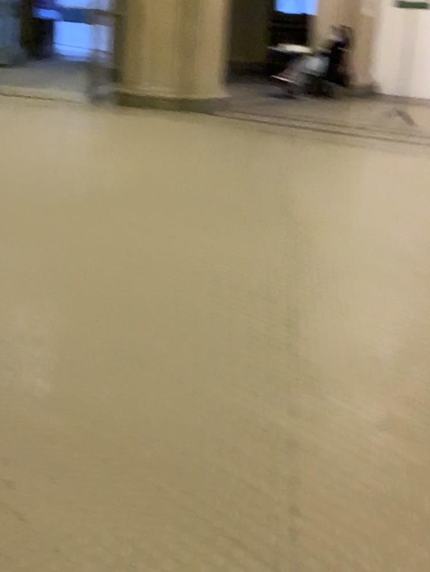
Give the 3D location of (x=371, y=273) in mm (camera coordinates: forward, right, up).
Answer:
(4810, 817, 64)

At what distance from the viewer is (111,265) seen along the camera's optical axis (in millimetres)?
4727

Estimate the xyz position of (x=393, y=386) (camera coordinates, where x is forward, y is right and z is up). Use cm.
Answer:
(344, 66, -37)

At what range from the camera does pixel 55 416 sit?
3.06 meters

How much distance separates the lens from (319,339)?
389 centimetres

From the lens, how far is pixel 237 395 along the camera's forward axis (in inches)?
130

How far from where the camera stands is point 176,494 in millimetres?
2624

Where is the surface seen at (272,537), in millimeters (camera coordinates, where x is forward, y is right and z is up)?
(2443, 148, -651)

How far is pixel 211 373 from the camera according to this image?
3.49 metres

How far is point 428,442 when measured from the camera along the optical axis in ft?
9.89

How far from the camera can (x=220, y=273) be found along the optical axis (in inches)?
185

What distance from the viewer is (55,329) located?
382 centimetres
